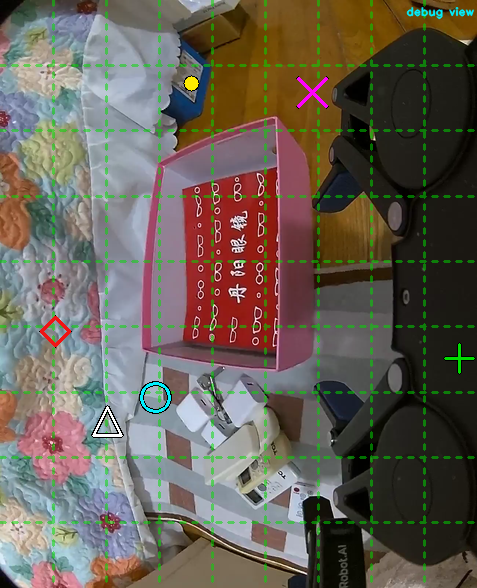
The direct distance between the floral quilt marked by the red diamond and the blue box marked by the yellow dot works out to 0.545 m.
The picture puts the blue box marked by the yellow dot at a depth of 0.438 m.
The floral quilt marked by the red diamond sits 0.337 m from the camera.
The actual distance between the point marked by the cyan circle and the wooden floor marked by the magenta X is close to 0.633 m.
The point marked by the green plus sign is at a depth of 0.039 m.
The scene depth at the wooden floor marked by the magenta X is 0.361 m.
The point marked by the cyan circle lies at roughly 0.487 m from the camera.
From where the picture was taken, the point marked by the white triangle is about 0.425 m away.
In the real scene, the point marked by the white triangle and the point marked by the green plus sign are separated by 0.549 m, point to point.
